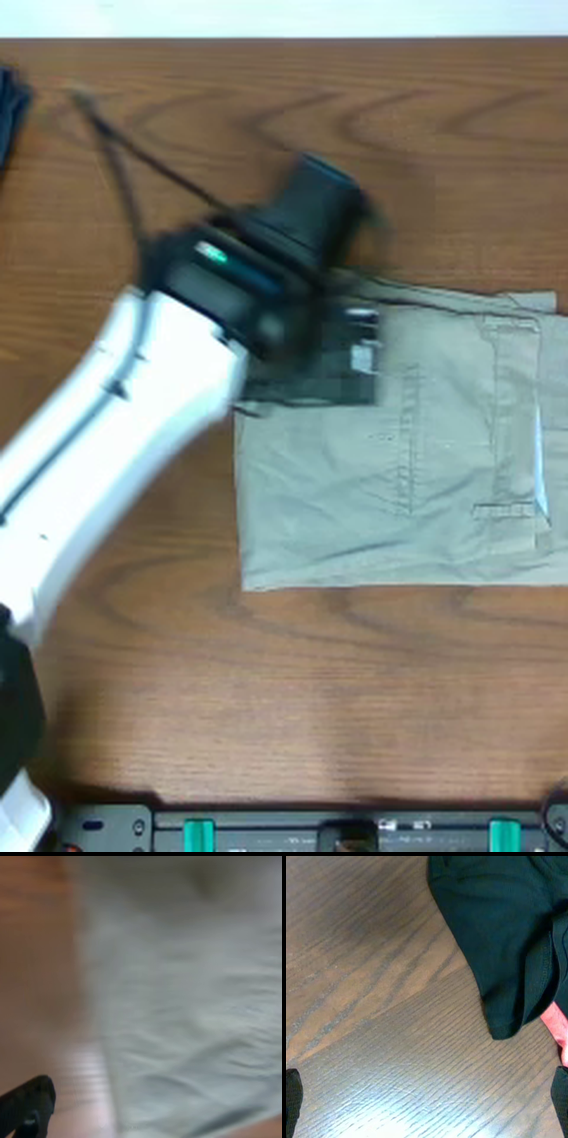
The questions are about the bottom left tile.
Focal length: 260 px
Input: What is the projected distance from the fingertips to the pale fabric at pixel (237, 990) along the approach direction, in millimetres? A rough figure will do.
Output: 149
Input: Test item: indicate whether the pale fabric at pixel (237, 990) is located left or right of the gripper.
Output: right
